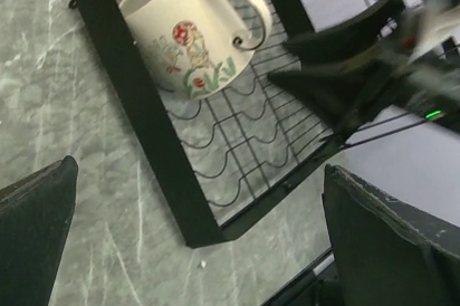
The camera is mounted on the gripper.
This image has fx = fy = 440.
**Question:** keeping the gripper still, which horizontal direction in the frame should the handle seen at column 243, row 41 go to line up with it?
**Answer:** left

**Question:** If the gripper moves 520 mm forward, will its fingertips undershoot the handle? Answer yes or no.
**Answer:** no

